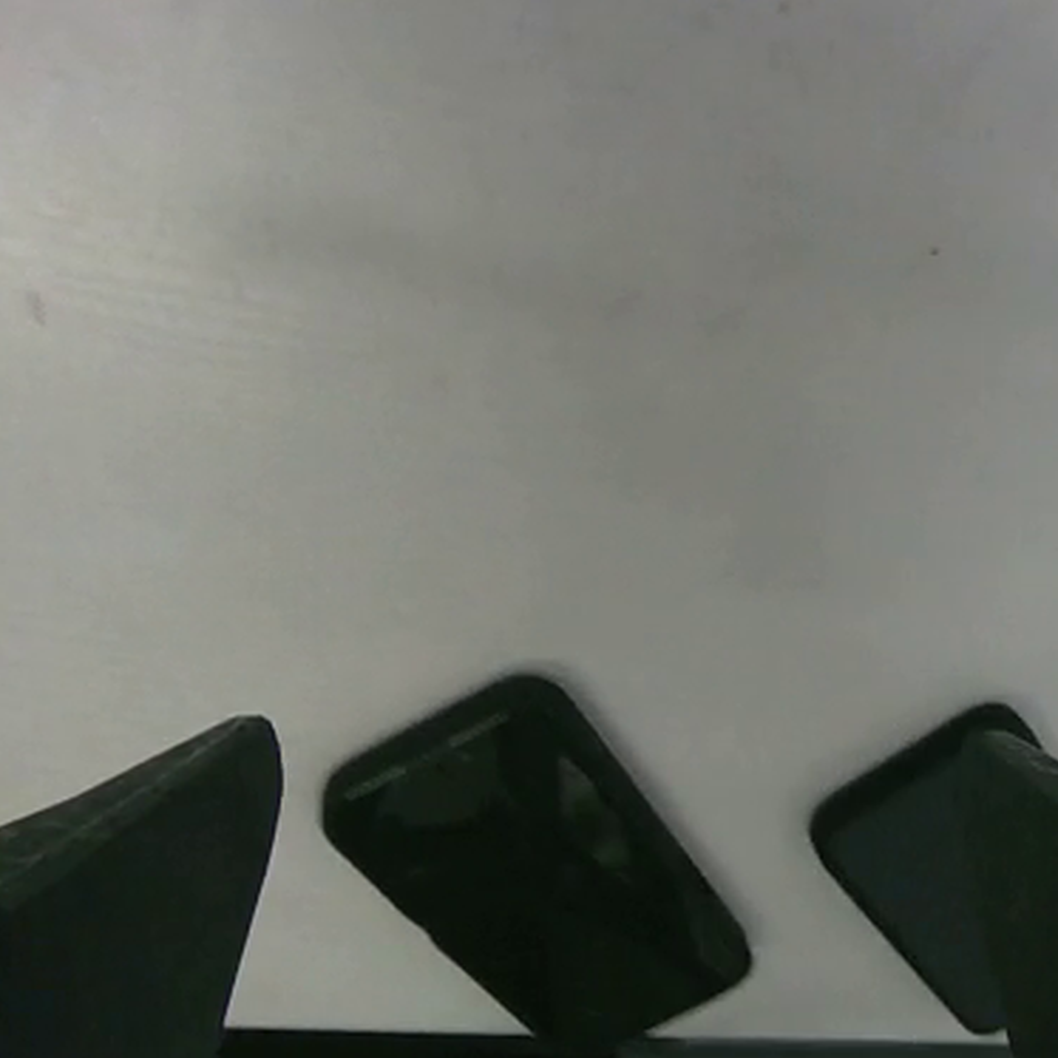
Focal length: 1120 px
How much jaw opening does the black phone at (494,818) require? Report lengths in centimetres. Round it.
8 centimetres

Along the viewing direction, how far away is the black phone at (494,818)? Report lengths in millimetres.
311 millimetres

